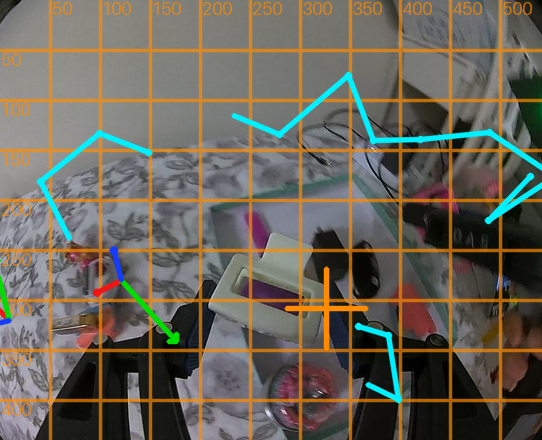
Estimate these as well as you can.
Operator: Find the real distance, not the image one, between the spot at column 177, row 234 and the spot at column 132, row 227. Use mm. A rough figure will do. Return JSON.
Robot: {"answer_mm": 76}
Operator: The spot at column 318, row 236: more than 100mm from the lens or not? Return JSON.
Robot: {"answer": true}
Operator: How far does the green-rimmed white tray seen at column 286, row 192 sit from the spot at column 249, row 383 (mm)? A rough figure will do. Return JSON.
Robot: {"answer_mm": 242}
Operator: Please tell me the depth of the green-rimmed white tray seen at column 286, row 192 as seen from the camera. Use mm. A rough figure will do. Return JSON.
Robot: {"answer_mm": 309}
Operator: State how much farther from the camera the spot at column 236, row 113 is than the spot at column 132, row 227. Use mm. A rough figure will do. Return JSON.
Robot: {"answer_mm": 145}
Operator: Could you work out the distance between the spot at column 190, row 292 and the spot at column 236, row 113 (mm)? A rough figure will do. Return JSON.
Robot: {"answer_mm": 359}
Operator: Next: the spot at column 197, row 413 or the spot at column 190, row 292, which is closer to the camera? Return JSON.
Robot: {"answer": "spot at column 197, row 413"}
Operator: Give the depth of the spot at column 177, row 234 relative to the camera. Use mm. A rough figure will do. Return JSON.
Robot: {"answer_mm": 283}
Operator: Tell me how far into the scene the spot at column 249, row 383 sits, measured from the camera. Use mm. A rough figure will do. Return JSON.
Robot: {"answer_mm": 179}
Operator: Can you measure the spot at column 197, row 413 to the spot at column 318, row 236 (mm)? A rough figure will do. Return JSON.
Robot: {"answer_mm": 234}
